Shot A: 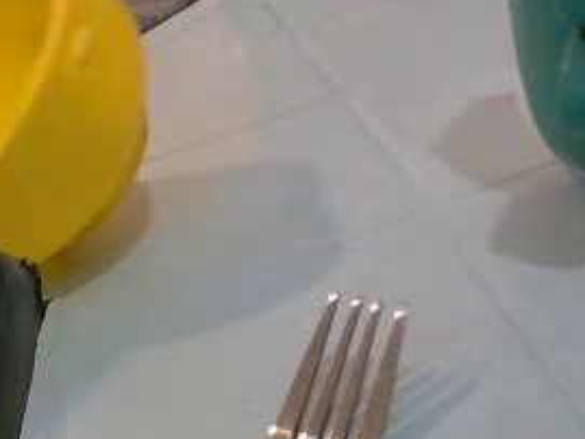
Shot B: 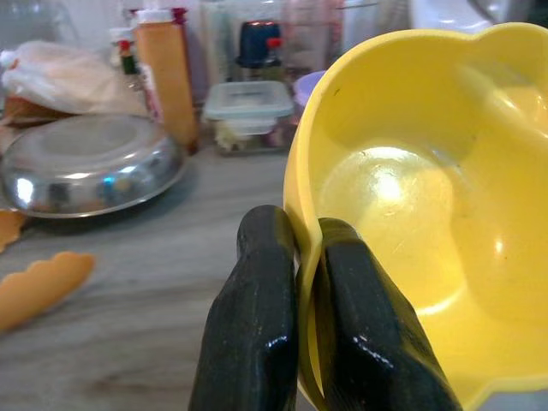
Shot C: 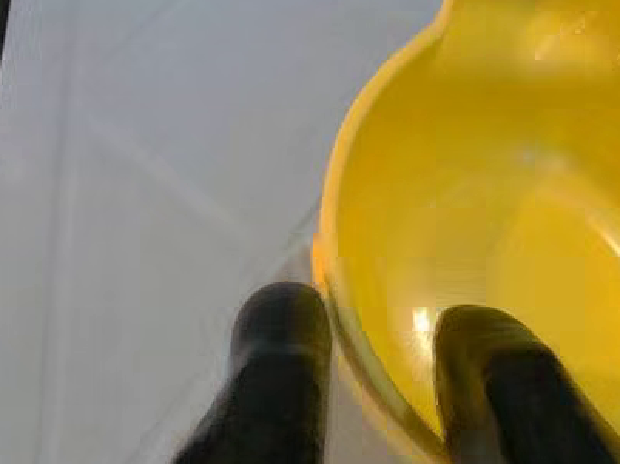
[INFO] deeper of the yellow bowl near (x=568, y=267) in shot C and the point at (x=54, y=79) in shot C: the point at (x=54, y=79) in shot C
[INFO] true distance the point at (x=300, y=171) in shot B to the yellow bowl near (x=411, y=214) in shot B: 88 mm
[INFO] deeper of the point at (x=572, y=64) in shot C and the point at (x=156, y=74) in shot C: the point at (x=156, y=74) in shot C
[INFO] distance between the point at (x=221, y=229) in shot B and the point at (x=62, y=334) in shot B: 141 mm
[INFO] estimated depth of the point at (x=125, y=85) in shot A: 242 mm
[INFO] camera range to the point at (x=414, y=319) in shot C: 156 mm
